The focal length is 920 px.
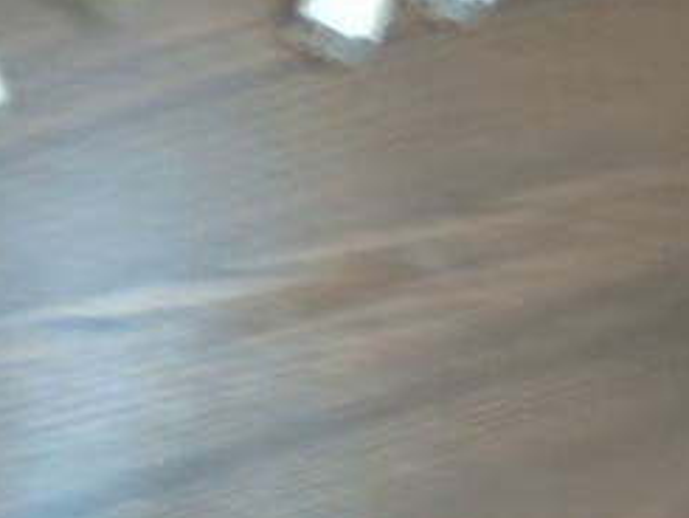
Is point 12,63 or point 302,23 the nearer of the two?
point 12,63

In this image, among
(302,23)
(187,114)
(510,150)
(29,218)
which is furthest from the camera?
(510,150)

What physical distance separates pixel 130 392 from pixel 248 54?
164 millimetres

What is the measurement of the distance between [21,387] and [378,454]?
0.152m

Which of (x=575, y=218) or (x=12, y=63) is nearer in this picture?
(x=12, y=63)

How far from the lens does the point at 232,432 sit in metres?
0.386

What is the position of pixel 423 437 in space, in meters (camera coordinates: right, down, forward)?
(0.035, 0.078, 0.417)

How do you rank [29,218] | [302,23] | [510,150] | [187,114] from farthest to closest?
1. [510,150]
2. [302,23]
3. [187,114]
4. [29,218]

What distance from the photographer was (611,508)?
44.5 cm

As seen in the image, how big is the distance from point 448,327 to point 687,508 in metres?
0.152

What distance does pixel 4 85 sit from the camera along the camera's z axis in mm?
381

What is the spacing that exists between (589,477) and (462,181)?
0.153m

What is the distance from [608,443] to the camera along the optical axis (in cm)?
45.3

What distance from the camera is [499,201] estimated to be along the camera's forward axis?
461 millimetres

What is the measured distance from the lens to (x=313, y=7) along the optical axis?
1.349ft

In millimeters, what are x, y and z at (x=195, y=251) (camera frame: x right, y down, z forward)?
(-64, -4, 396)

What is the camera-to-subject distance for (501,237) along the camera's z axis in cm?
45.6

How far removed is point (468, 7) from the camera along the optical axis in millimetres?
459

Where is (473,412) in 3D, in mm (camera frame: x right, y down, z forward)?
(59, 69, 430)

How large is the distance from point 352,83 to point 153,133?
104mm

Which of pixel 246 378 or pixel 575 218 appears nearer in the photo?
pixel 246 378

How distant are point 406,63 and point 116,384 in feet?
0.695

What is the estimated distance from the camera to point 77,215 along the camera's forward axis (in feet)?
1.249
